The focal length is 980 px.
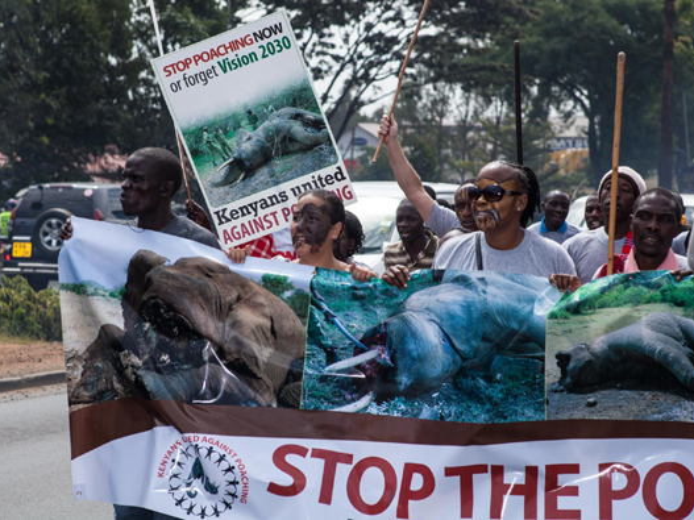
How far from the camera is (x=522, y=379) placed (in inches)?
146

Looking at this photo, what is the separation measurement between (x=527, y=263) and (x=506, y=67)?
2445 cm

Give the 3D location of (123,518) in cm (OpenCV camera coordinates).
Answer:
(-91, 105, 397)

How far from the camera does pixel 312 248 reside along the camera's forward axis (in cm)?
436

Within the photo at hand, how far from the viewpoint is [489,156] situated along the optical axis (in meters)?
55.7

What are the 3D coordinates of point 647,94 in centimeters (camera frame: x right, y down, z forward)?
(1409, -778, 4573)

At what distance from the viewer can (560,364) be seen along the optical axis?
12.1ft

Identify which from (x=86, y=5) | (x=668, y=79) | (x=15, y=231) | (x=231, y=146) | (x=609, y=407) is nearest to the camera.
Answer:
(x=609, y=407)

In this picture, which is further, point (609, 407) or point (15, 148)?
point (15, 148)

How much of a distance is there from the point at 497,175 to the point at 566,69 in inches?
1675

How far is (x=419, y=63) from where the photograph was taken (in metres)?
28.1

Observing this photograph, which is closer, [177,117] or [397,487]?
[397,487]

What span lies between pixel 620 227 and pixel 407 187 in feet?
4.82

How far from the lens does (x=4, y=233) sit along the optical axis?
20.0 m

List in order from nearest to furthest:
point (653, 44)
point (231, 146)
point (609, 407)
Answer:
point (609, 407) < point (231, 146) < point (653, 44)

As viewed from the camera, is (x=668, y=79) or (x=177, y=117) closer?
(x=177, y=117)

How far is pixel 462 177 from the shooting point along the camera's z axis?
50.9 metres

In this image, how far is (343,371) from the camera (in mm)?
3897

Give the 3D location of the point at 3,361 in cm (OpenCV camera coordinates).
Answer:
(-335, 99, 952)

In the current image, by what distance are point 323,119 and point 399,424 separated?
2.28 m

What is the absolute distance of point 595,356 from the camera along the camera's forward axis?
3.65 meters

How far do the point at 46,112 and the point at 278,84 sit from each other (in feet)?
56.3

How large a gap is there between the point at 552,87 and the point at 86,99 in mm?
31874
